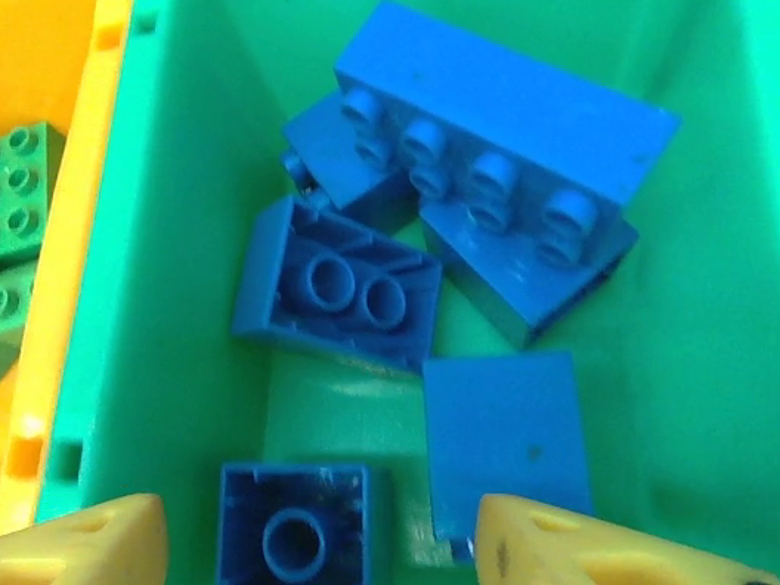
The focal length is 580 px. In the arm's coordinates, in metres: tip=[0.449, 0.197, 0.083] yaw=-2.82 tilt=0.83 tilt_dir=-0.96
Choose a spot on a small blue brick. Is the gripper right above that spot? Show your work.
Small blue brick: pixel (291, 550)
Where the gripper would land: (364, 520)
Error right in the picture ≈ -0.015 m
Error up in the picture ≈ -0.005 m
Picture right, in the arm's axes = (cos(yaw), sin(yaw)) = (cos(-2.82), sin(-2.82)) = (-0.949, -0.316)
Picture up, in the arm's axes = (-sin(yaw), cos(yaw)) = (0.316, -0.949)
Move = error right * picture right + error up * picture up = -0.015 * (-0.949, -0.316) + (-0.005) * (0.316, -0.949) = (0.013, 0.009) m
New position = tip + move = (0.449, 0.197) + (0.013, 0.009) = (0.462, 0.206) m
Distance to move = sqrt(0.013^2 + 0.009^2) = 0.016 m
Lined up (within 0.02 m)? 0.016 < 0.02, so yes
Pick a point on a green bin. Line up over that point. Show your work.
Green bin: pixel (185, 121)
Where the gripper would land: (364, 520)
Error right in the picture ≈ -0.027 m
Error up in the picture ≈ 0.080 m
Picture right, in the arm's axes = (cos(yaw), sin(yaw)) = (cos(-2.82), sin(-2.82)) = (-0.949, -0.316)
Picture up, in the arm's axes = (-sin(yaw), cos(yaw)) = (0.316, -0.949)
Move = error right * picture right + error up * picture up = -0.027 * (-0.949, -0.316) + 0.080 * (0.316, -0.949) = (0.051, -0.067) m
New position = tip + move = (0.449, 0.197) + (0.051, -0.067) = (0.500, 0.130) m
Distance to move = sqrt(0.051^2 + (-0.067)^2) = 0.084 m
Lined up already (within 0.02 m)? 0.084 >= 0.02, so no
